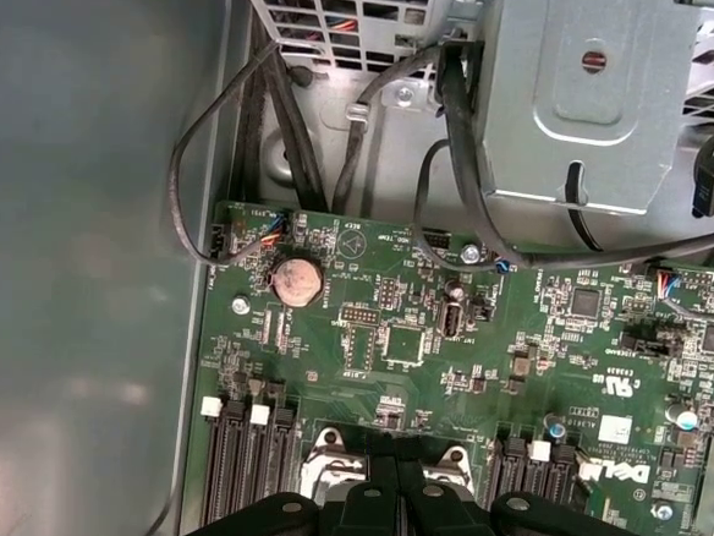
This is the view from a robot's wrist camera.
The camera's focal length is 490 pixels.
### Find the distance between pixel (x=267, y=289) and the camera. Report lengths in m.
0.210

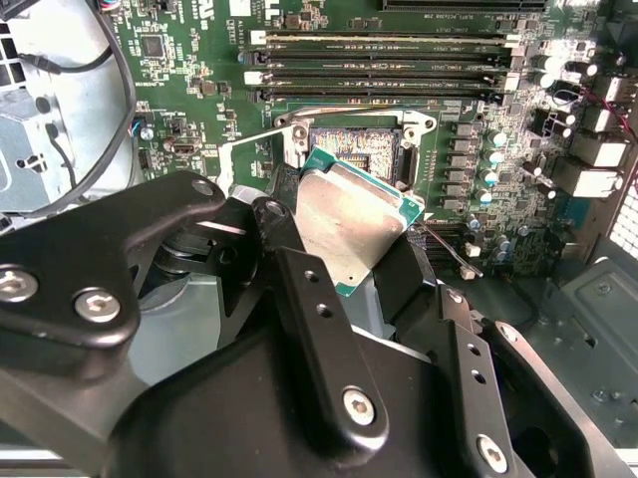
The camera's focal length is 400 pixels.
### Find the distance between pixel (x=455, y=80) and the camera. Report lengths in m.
0.237

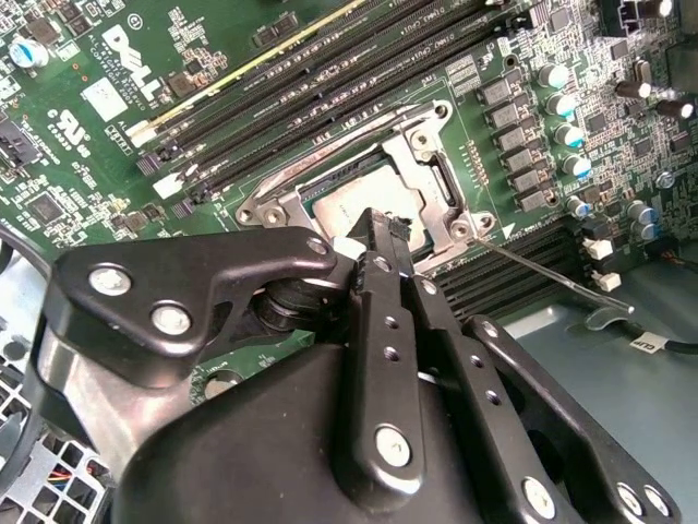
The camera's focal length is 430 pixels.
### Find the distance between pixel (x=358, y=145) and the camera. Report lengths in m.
0.180

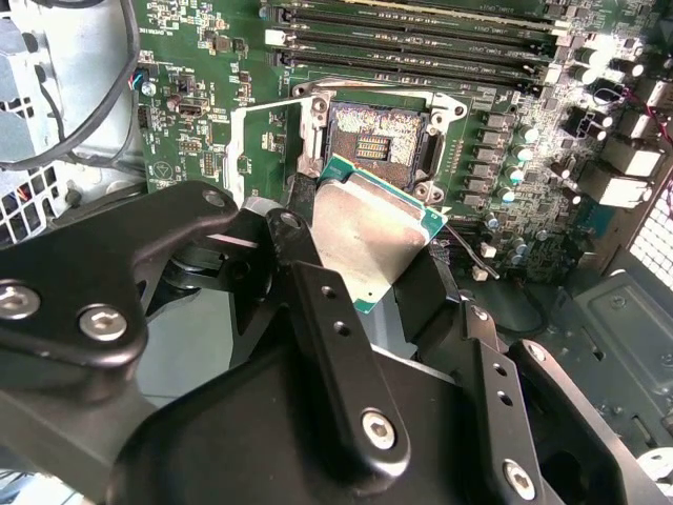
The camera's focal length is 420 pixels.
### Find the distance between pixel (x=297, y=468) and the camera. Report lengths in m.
0.060

